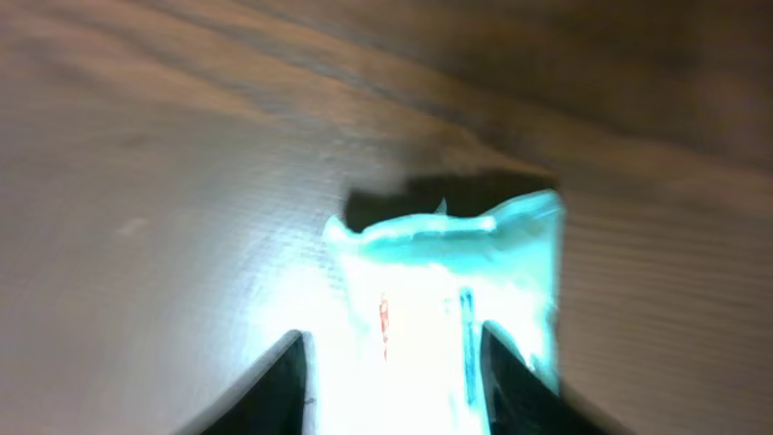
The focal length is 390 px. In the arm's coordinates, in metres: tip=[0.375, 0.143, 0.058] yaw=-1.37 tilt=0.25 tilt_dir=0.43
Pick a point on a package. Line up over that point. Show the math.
Package: pixel (447, 272)
Where the gripper would land: (390, 290)
Offset right in the picture: about 0.019 m
Offset up in the picture: about 0.009 m
Picture right, in the arm's axes = (cos(yaw), sin(yaw)) = (cos(-1.37), sin(-1.37)) = (0.199, -0.980)
Picture up, in the arm's axes = (-sin(yaw), cos(yaw)) = (0.980, 0.199)
Move = offset right * picture right + offset up * picture up = 0.019 * (0.199, -0.980) + 0.009 * (0.980, 0.199) = (0.013, -0.017) m
New position = tip + move = (0.375, 0.143) + (0.013, -0.017) = (0.388, 0.126) m
Distance to move = sqrt(0.013^2 + (-0.017)^2) = 0.021 m
Lined up before moving (within 0.02 m)? 0.021 >= 0.02, so no
